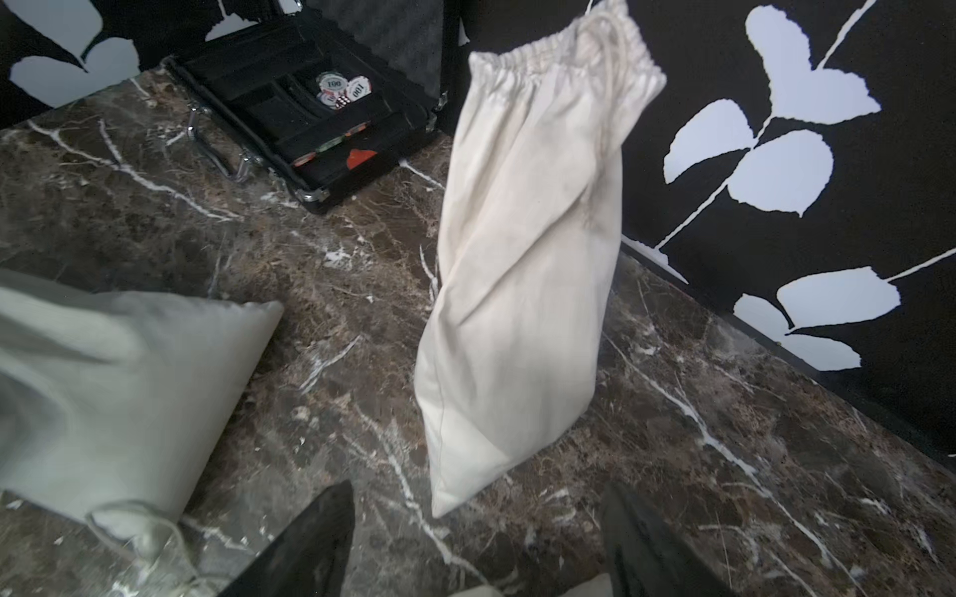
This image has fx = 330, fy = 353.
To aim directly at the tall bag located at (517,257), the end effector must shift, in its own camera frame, up.
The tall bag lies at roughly 17.5 centimetres from the camera.
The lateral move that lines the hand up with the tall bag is 2.2 centimetres to the right.
